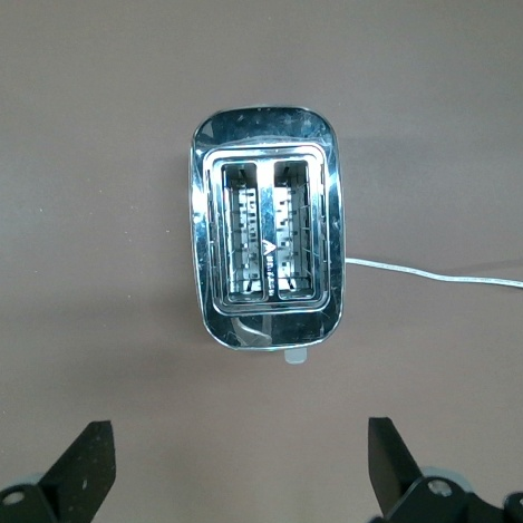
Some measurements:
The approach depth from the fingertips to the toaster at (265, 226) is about 28.0 cm.
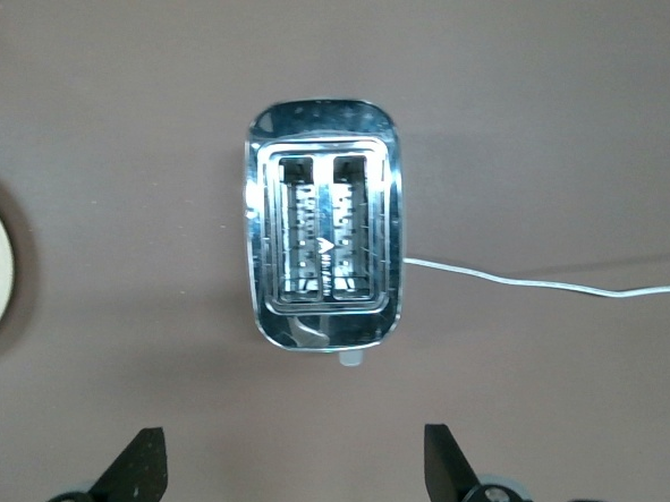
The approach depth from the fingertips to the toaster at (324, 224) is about 27.3 cm.
